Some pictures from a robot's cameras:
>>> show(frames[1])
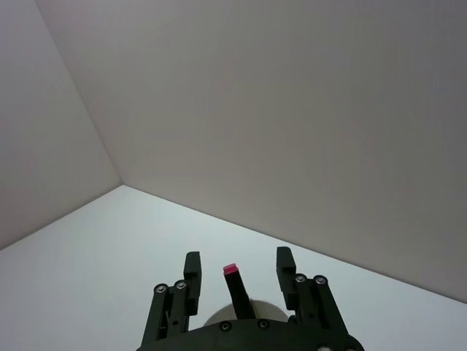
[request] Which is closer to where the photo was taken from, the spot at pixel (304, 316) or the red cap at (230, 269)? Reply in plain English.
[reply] The spot at pixel (304, 316) is closer.
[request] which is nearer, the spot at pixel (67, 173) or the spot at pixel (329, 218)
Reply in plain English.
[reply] The spot at pixel (329, 218) is closer.
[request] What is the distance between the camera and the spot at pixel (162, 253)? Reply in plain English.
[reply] Around 0.546 metres.
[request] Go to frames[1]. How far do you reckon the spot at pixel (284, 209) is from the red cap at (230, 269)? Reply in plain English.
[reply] roughly 0.228 metres
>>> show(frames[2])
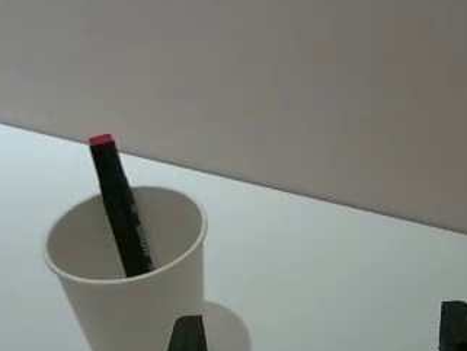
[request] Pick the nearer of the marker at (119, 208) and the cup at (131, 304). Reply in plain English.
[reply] Should be the cup.
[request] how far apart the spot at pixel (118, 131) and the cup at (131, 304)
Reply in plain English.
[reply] It comes to 0.344 metres.
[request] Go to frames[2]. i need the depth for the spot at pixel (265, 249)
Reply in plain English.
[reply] About 0.484 metres from the camera.
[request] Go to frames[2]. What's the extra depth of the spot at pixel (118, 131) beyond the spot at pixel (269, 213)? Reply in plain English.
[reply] Approximately 0.094 metres.
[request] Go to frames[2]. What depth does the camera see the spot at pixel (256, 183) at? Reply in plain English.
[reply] About 0.565 metres.
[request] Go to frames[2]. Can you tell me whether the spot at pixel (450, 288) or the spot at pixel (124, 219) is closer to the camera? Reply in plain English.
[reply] I'd say the spot at pixel (124, 219).
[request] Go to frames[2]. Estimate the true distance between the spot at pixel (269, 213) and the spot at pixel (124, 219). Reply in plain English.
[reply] approx 0.200 metres
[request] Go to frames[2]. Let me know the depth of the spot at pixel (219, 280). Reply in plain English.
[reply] 0.458 metres from the camera.
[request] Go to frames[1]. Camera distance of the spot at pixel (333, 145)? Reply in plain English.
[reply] It's about 0.342 metres away.
